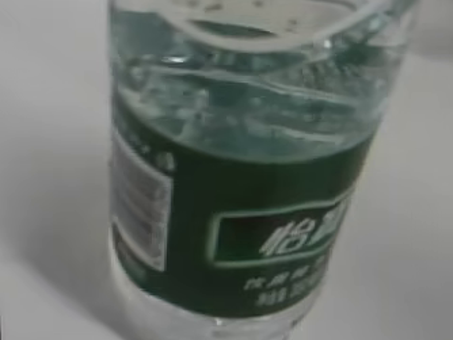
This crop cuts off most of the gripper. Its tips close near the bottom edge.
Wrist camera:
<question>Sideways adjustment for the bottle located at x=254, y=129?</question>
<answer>0.1 inches to the right</answer>
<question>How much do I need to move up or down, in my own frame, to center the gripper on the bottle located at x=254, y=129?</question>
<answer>1.3 inches up</answer>
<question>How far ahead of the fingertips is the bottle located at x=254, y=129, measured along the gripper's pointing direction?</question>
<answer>0.7 inches</answer>
